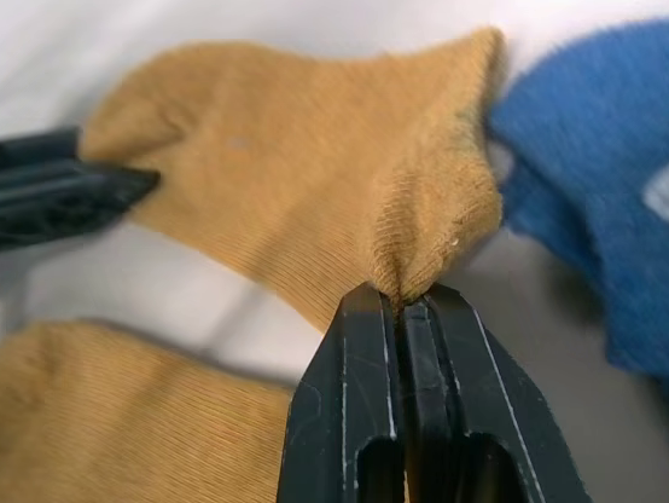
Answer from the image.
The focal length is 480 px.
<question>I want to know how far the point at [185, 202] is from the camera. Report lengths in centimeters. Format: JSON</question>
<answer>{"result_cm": 15.4}</answer>
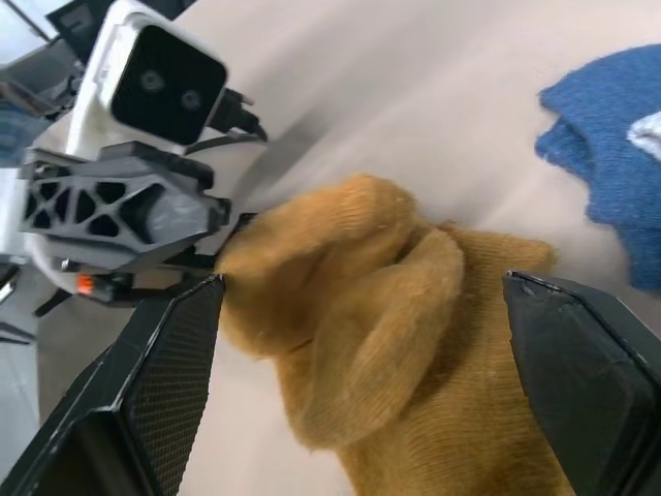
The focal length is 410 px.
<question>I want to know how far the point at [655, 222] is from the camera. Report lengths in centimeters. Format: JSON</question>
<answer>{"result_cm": 12.2}</answer>
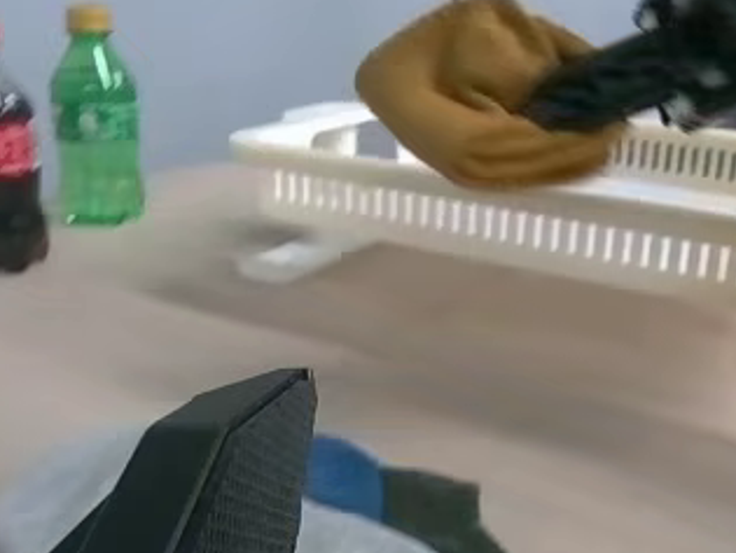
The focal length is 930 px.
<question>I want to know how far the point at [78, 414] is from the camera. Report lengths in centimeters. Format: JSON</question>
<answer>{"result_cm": 43.0}</answer>
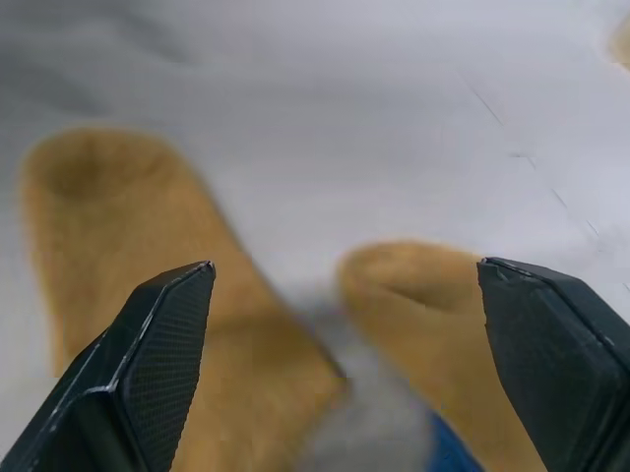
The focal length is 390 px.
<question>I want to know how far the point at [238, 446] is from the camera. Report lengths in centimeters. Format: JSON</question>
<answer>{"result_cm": 12.6}</answer>
